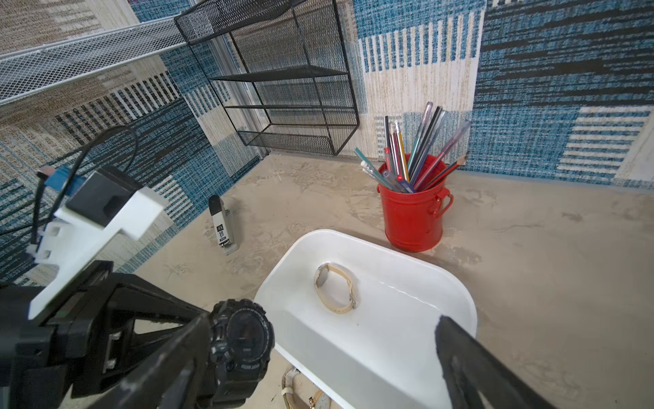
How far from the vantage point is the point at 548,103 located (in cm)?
36.9

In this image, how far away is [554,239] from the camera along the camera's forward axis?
0.328m

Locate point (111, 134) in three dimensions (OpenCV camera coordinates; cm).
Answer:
(-48.4, -14.4, 52.4)

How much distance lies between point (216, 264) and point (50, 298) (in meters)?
0.342

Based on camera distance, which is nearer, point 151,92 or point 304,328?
point 304,328

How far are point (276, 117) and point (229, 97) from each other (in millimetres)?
166

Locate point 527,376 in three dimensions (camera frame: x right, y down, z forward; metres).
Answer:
(0.211, 0.167, 0.236)

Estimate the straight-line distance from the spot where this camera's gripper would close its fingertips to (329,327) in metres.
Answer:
0.255

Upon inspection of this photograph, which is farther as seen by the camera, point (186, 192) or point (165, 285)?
point (186, 192)

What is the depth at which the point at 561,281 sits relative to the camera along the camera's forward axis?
0.288 m

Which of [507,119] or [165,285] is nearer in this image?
[507,119]

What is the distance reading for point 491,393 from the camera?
0.066 metres

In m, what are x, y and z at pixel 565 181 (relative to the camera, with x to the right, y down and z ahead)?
(0.439, -0.035, 0.415)

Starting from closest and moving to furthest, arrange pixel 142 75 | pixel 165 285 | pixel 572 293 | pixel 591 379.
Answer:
pixel 591 379 < pixel 572 293 < pixel 165 285 < pixel 142 75

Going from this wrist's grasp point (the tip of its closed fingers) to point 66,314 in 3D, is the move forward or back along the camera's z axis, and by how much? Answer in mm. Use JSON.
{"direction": "forward", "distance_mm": 48}

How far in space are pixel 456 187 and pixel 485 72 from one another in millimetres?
190

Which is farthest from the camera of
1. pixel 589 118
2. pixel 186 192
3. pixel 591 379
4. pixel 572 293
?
pixel 186 192

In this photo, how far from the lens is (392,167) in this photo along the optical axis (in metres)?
0.354

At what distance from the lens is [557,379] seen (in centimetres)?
22.9

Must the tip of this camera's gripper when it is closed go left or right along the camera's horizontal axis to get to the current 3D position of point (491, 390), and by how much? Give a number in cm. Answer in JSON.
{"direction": "right", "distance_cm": 4.8}

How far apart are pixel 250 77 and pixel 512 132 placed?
544mm

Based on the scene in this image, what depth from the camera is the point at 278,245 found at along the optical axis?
0.469 m

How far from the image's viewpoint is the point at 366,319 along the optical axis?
12.49 inches

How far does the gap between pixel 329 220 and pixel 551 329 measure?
1.139 feet

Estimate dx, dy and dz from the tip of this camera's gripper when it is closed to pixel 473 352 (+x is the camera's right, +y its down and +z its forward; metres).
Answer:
(0.048, -0.005, -0.021)

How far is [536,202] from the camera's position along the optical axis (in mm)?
377

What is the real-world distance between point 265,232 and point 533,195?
50.6cm
